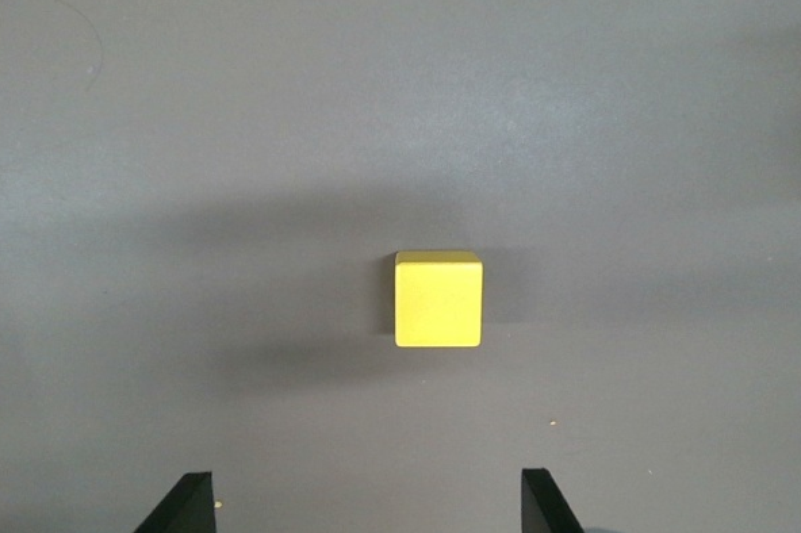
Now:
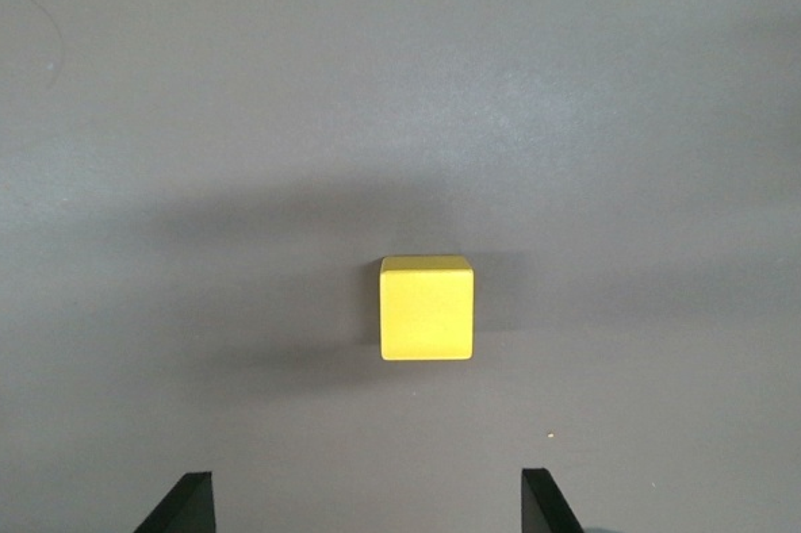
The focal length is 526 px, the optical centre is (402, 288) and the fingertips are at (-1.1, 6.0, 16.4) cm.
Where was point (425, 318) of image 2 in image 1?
[436, 308]
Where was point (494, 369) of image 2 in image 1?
[500, 359]
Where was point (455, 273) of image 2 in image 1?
[465, 266]
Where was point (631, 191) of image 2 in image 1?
[630, 192]
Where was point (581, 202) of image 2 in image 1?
[583, 201]
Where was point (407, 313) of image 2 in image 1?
[420, 303]
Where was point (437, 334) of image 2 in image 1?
[448, 323]
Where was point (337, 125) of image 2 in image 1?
[355, 127]
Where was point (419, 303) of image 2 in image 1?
[431, 294]
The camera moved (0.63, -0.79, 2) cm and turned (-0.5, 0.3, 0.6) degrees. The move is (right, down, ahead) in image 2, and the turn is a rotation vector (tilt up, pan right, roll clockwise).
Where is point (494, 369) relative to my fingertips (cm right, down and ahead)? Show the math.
Match in image 1: (500, 359)
Lens distortion: small
Without the rotation = (500, 359) rotated by (0.5, -0.3, -0.6) degrees = (498, 353)
Shift in y = 353 - 369 = -16 px
Pixels from centre = 353 - 288 = 65 px
Depth = (focal length · move down - pixels from centre · move ahead) / shift = (526 · (-0.79) - 65 · 2) / (-16) = (-415.54 - 130) / (-16) = -545.54 / (-16) = 34.1 cm
Right of the camera = (x - centre x) · depth / focal length = (494 - 402) · 34.1 / 526 = 6.0 cm
Down from the camera = (y - centre y) · depth / focal length = (369 - 288) · 34.1 / 526 = 5.3 cm
From the fingertips = (right, down, depth) - fingertips = (6.0, 5.3, 34.1) - (-1.1, 6.0, 16.4) = (7.1, -0.7, 17.7) cm
If I closed now, would that point be between the fingertips? no
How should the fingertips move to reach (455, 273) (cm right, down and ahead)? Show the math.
Match in image 1: (465, 266)
Lens distortion: small, but the shift is too small to rely on once the turn is undone
Depth ≈ 27.5 cm
Right of the camera = (x - centre x) · depth / focal length = (455 - 402) · 27.5 / 526 = 2.8 cm
Down from the camera = (y - centre y) · depth / focal length = (273 - 288) · 27.5 / 526 = -0.8 cm
From the fingertips = (right, down, depth) - fingertips = (2.8, -0.8, 27.5) - (-1.1, 6.0, 16.4) = (3.9, -6.8, 11.1) cm
If I closed now, would that point be between the fingertips? no
